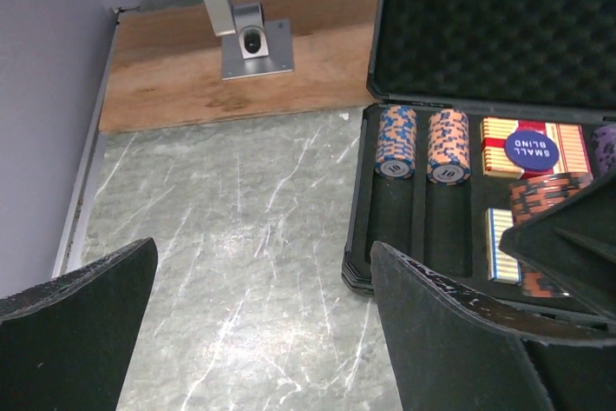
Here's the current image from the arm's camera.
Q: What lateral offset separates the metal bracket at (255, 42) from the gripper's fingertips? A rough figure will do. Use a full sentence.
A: The side-to-side move that centers the gripper on the metal bracket at (255, 42) is 0.03 m left.
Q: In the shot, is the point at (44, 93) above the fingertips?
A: Yes.
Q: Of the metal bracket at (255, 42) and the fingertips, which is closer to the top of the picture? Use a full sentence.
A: The metal bracket at (255, 42) is nearer the top of the picture than the fingertips.
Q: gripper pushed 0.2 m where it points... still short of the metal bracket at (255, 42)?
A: yes
